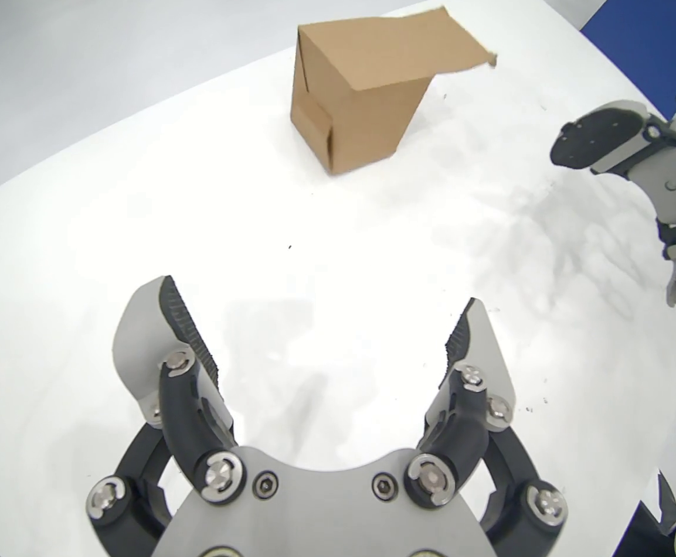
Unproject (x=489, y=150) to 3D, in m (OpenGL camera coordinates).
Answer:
(0.177, 0.150, -0.335)

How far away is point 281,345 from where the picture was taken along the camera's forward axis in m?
0.213

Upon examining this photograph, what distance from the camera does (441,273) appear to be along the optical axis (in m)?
0.267

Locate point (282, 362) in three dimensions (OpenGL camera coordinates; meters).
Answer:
(-0.042, -0.064, -0.210)

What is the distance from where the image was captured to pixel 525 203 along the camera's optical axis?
1.054 feet

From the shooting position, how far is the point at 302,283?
234 mm

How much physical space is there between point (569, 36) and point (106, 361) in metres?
0.819

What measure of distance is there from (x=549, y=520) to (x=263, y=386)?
6.96 inches

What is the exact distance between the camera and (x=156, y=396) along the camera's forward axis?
7.1cm

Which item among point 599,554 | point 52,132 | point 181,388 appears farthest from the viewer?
point 52,132

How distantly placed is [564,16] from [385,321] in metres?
3.219

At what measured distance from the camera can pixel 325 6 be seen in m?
1.435

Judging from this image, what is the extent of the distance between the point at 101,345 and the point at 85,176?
14.6 centimetres

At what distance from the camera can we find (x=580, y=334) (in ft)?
0.929

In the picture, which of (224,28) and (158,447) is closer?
(158,447)

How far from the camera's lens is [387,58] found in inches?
8.25

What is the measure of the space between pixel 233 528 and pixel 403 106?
27.5 centimetres

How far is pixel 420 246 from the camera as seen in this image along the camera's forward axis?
0.889 ft

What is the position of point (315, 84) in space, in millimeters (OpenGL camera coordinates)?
(-17, 152, -220)

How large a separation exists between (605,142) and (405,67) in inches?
5.82

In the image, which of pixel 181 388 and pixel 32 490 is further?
pixel 32 490

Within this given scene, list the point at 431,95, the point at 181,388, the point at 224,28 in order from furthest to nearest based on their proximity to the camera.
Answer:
the point at 224,28 → the point at 431,95 → the point at 181,388

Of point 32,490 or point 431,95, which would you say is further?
point 431,95
